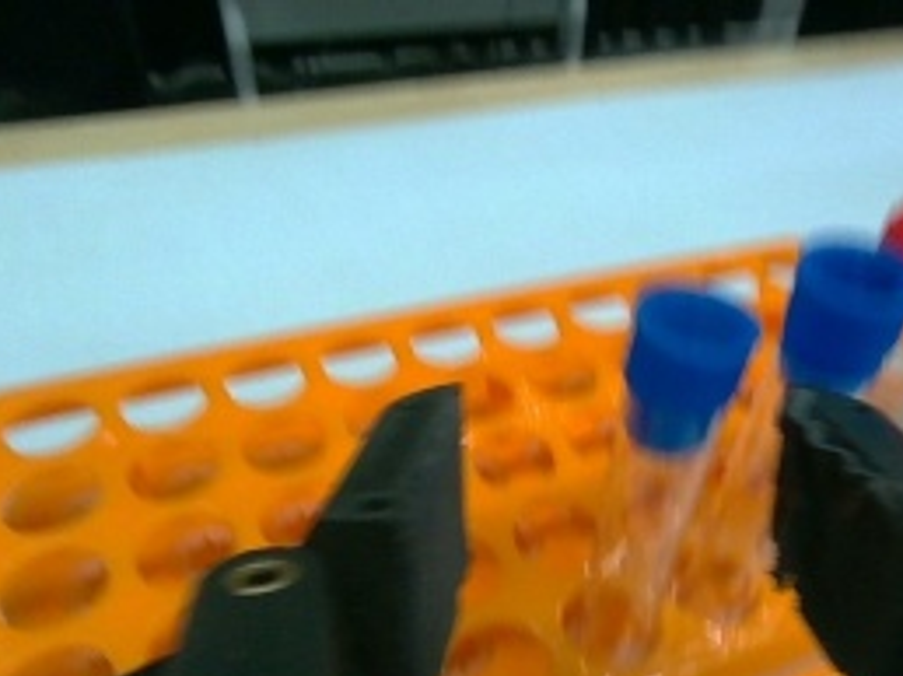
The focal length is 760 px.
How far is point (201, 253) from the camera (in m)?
0.30
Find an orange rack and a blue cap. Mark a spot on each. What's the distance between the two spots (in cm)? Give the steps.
Orange rack: pixel (148, 467), depth ≈ 16.3 cm
Blue cap: pixel (694, 338), depth ≈ 9.4 cm
Gap in the image plane ≈ 10.6 cm
Depth gap = 16.3 - 9.4 = 6.9 cm
Straight-line distance = √(gap in the image plane² + depth gap²) = √(10.6² + 6.9²) = 12.6 cm
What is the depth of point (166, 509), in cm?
15.3
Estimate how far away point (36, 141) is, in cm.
38.9
